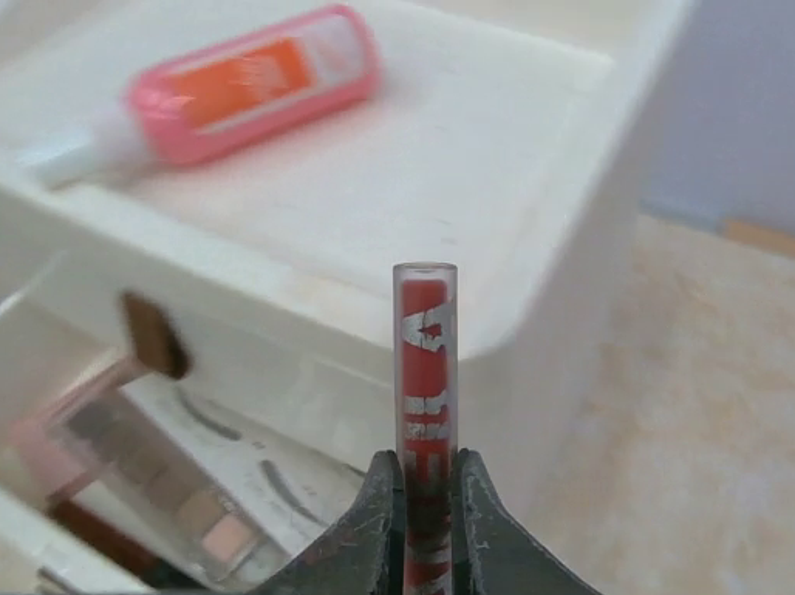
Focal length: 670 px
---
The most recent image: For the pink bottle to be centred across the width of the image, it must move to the right.
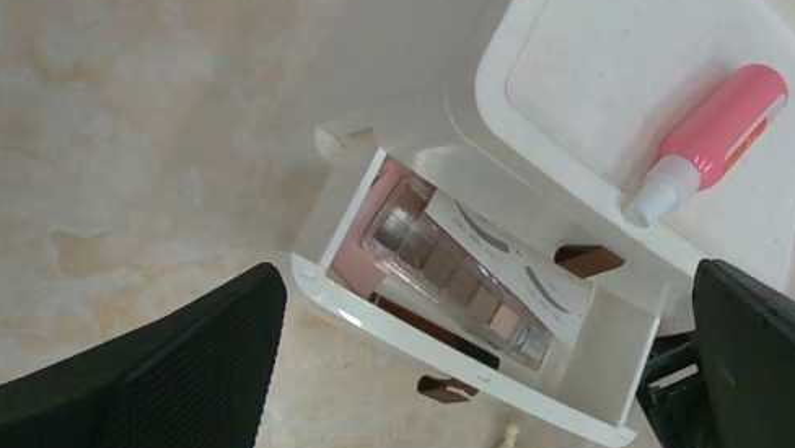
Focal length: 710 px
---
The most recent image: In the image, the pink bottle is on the right.
